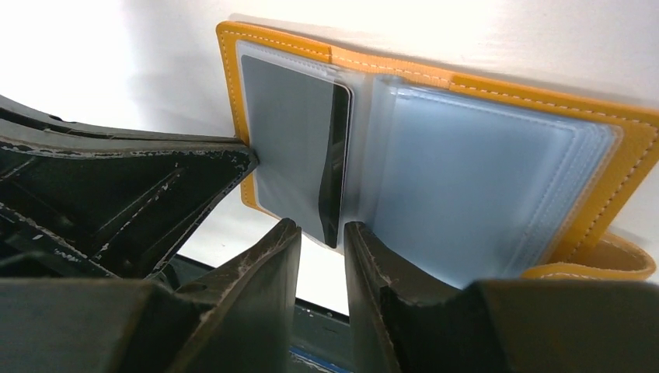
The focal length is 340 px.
[request] Please tell me the depth of the dark credit card at pixel (336, 179) as seen from the camera. A rough figure will do.
[reply] ~0.15m
[request] Estimate, in the real 3D scene, the distance from pixel (62, 123) to the dark credit card at pixel (336, 179). A rough figure will do.
[reply] ~0.12m
[request] Is it pixel (62, 123) or the card holder at pixel (482, 86) that's farther from the camera?
[reply] pixel (62, 123)
[request] I need to know if pixel (466, 253) is closer than 0.25m to the camera. Yes or no?
[reply] yes
[request] Looking at this photo, is pixel (289, 272) farther from the camera than pixel (37, 20)? Yes or no?
[reply] no
[request] What distance is there between pixel (252, 64) and the card holder at pixel (482, 86)? A rough figure will do.
[reply] ~0.09m
[request] I'd like to know which is nearer the camera: pixel (523, 273) or pixel (252, 64).
[reply] pixel (523, 273)
[request] How far from the camera would you say pixel (330, 337) is? A rough figure will do.
[reply] ~0.24m
